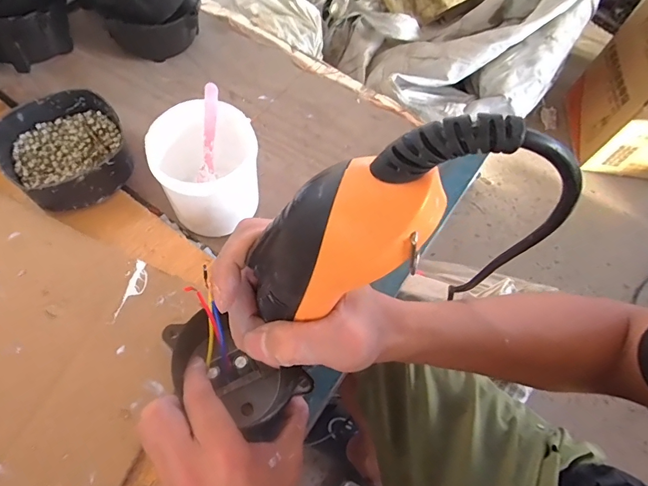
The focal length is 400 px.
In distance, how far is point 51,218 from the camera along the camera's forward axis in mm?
389

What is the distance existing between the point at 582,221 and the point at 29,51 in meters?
1.633

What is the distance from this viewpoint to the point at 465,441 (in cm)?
51.9

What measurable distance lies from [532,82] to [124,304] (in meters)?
1.277

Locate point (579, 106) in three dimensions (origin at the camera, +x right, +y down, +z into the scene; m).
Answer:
(0.941, -0.507, 1.574)

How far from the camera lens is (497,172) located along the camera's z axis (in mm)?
1566

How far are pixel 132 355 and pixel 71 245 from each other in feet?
0.430

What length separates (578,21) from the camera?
4.294ft

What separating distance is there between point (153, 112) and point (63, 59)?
0.164 metres

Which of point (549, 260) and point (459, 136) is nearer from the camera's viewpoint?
point (459, 136)

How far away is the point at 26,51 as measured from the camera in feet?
1.494

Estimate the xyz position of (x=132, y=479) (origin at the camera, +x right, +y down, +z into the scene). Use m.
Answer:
(-0.155, 0.192, 0.314)

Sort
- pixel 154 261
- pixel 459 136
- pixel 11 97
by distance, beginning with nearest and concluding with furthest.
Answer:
pixel 459 136 < pixel 154 261 < pixel 11 97

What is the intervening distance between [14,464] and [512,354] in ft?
1.295

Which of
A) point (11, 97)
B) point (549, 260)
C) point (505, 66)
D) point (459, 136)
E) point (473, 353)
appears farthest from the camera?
point (549, 260)

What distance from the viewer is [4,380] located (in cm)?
31.8

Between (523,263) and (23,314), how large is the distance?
4.705 feet

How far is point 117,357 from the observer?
1.114ft

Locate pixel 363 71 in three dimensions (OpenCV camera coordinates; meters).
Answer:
(0.123, -0.556, 1.315)

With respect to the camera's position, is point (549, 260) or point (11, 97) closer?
point (11, 97)

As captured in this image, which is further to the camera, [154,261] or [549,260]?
[549,260]

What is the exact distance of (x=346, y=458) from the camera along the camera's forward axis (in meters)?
0.942

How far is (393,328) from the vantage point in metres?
0.254
